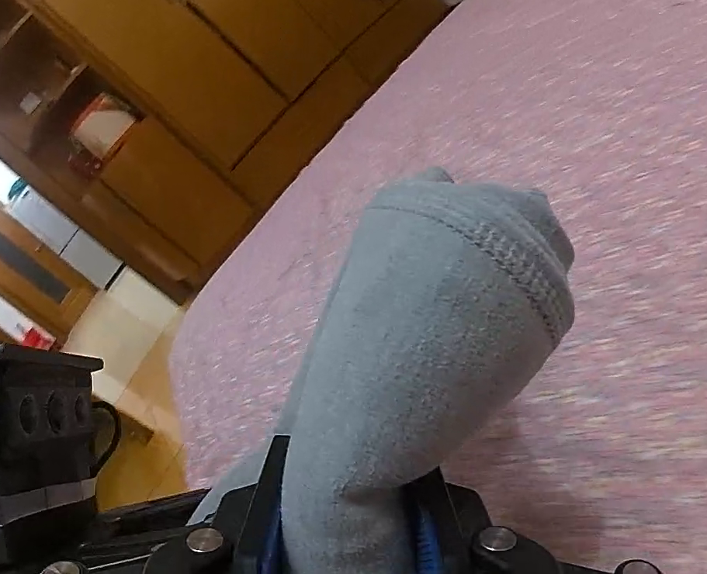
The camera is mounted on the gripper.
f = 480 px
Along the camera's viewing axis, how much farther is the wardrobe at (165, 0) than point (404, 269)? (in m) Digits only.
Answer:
1.410
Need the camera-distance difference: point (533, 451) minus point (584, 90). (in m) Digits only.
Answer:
-0.166
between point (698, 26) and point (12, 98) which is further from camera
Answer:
point (12, 98)
